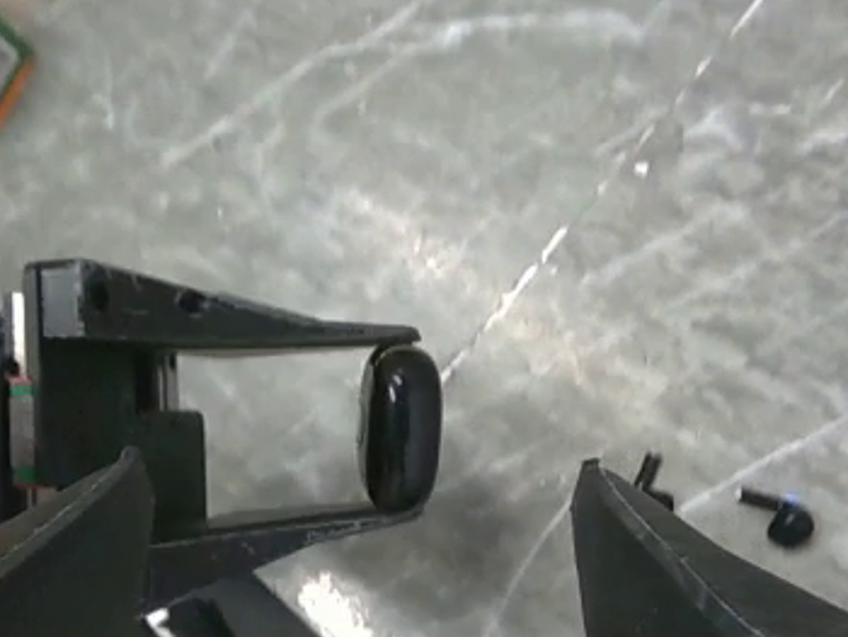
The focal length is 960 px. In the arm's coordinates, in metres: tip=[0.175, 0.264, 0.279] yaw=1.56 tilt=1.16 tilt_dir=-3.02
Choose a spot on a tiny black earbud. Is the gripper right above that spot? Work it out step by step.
Tiny black earbud: pixel (403, 386)
Going straight down, the gripper lands at: (575, 578)
Offset right in the image ≈ -0.032 m
Offset up in the image ≈ 0.051 m
Image right, in the arm's axes = (cos(yaw), sin(yaw)) = (cos(1.56), sin(1.56)) = (0.011, 1.000)
Image up, in the arm's axes = (-sin(yaw), cos(yaw)) = (-1.000, 0.011)
Move = offset right × image right + offset up × image up = -0.032 × (0.011, 1.000) + 0.051 × (-1.000, 0.011) = (-0.051, -0.031) m
Target = tip + move = (0.175, 0.264) + (-0.051, -0.031) = (0.124, 0.233) m
Distance to move = √((-0.051)² + (-0.031)²) = 0.060 m
Lined up (within 0.02 m)? 0.060 ≥ 0.02, so no
